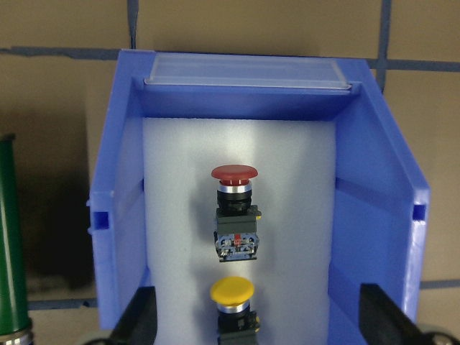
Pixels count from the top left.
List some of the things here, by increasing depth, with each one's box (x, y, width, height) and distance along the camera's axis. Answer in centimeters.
blue plastic bin: [88, 50, 342, 295]; 24.1 cm
green cylinder: [0, 134, 31, 202]; 25.6 cm
red push button: [211, 165, 47, 21]; 26.5 cm
yellow push button: [210, 277, 44, 29]; 29.2 cm
white foam sheet: [144, 119, 191, 226]; 30.4 cm

